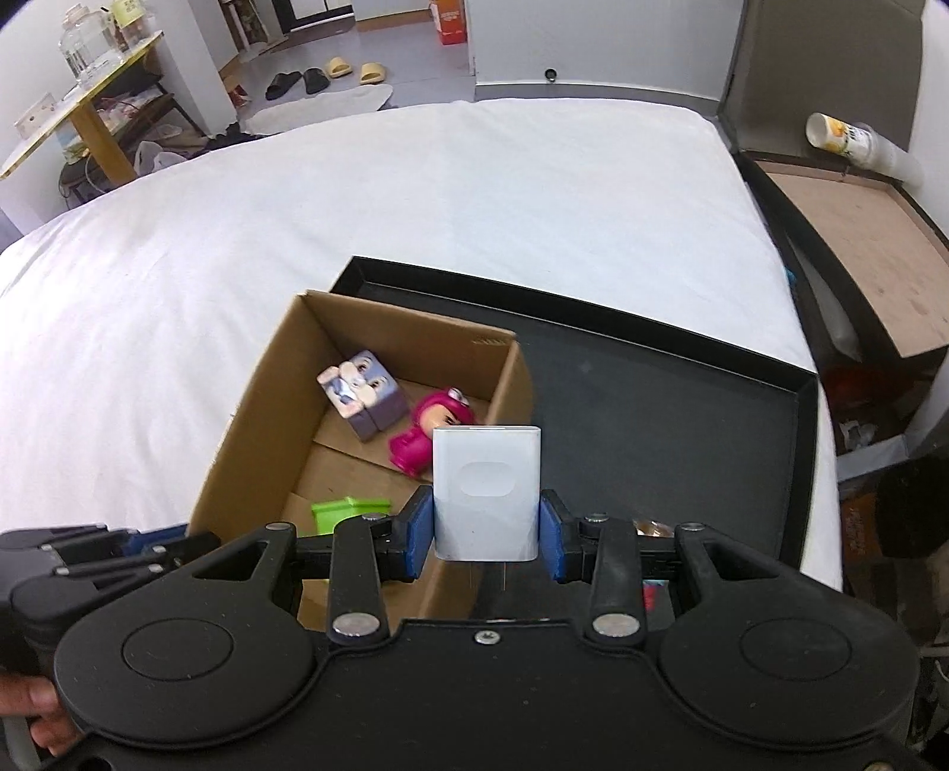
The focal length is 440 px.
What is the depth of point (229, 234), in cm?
46.3
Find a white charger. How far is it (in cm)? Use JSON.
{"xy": [486, 493], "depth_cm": 12.7}
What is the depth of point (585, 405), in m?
0.321
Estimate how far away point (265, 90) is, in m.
1.650
